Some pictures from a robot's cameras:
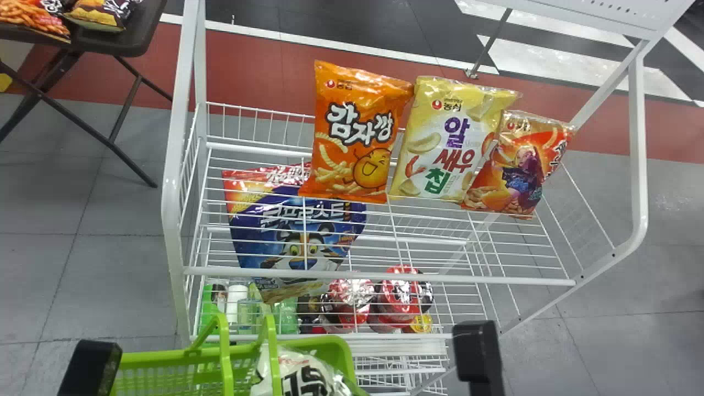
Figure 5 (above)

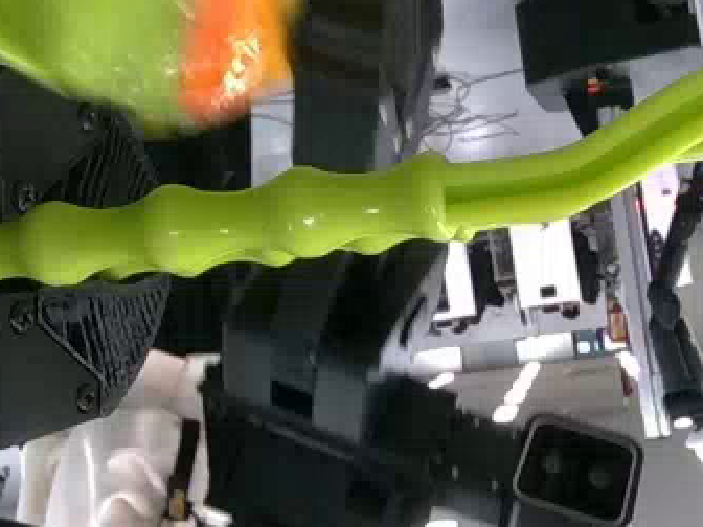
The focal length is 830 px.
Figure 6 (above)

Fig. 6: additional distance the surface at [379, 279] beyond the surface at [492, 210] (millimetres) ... 127
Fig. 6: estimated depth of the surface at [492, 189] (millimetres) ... 136
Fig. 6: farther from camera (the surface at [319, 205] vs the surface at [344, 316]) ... surface at [344, 316]
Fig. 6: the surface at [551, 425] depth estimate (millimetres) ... 281
